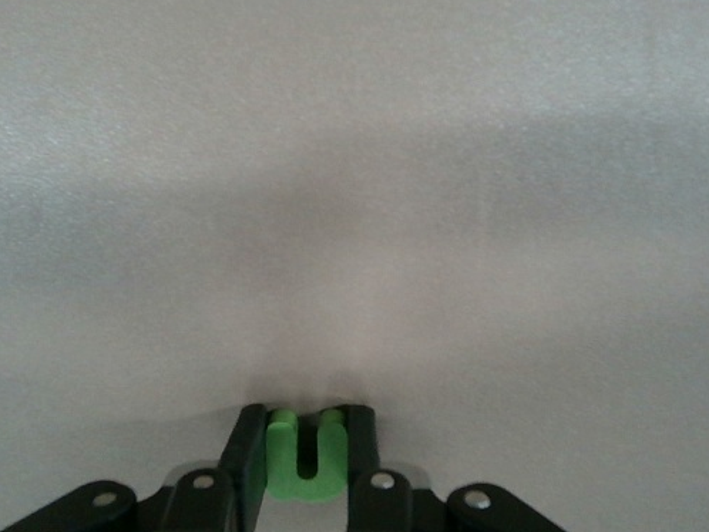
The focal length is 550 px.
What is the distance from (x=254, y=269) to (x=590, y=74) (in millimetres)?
102

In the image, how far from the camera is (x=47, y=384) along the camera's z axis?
153 millimetres

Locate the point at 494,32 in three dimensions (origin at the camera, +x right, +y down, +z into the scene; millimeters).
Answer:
(36, -60, 140)

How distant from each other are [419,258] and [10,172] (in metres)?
0.111

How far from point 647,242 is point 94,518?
0.147 m

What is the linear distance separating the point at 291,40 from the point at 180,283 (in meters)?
0.071

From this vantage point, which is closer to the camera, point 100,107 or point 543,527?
point 543,527

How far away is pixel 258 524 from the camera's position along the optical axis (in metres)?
0.163

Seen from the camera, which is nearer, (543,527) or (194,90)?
(543,527)

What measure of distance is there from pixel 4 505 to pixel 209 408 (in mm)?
68

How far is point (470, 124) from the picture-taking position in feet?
0.473

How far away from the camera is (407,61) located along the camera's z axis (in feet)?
0.462

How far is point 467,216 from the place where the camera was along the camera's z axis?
0.148 m

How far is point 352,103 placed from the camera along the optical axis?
14.2 centimetres

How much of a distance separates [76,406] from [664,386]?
0.167 m

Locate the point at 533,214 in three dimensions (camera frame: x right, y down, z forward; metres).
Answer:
(0.048, -0.014, 0.149)

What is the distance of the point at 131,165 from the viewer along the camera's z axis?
14.3cm

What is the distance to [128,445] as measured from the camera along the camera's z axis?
0.157 m

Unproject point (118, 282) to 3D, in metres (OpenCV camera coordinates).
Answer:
(-0.064, 0.004, 0.149)

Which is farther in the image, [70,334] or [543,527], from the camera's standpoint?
[70,334]

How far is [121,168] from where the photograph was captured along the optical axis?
14.3 cm
